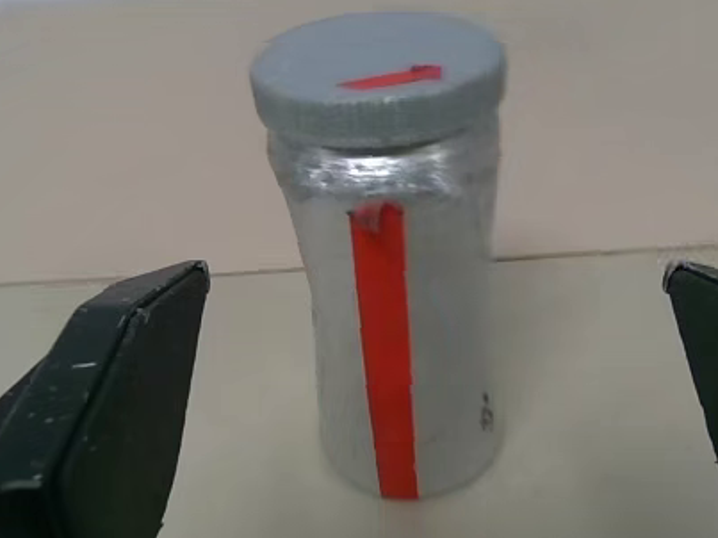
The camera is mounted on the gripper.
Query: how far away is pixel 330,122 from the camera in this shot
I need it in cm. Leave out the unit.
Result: 12.7
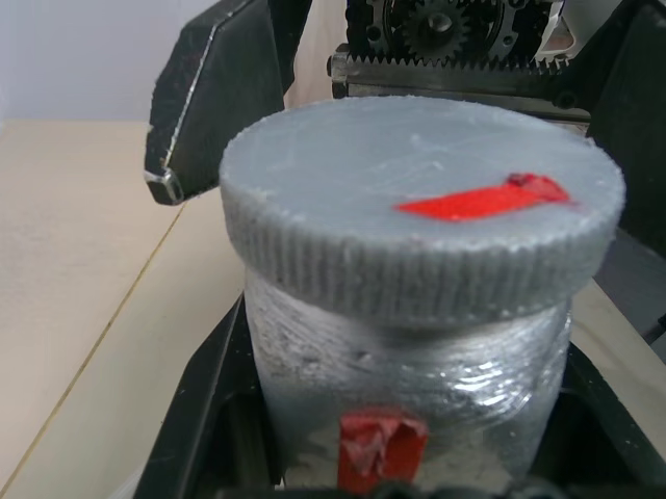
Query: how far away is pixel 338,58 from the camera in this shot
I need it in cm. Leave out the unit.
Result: 11.1
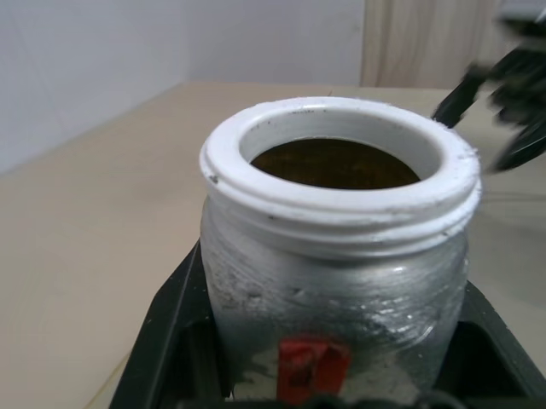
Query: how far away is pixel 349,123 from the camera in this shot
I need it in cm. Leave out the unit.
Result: 6.5
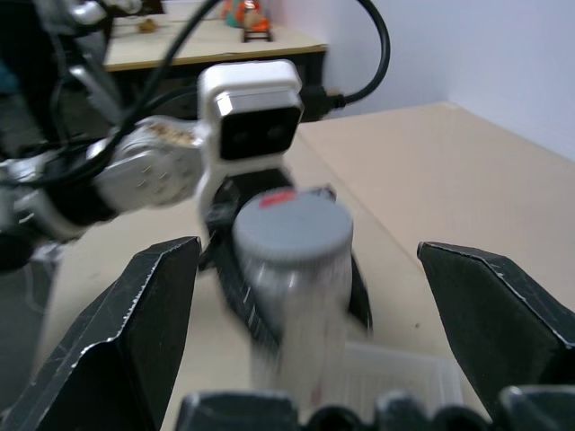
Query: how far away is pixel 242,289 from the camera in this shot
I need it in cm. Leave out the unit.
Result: 14.3
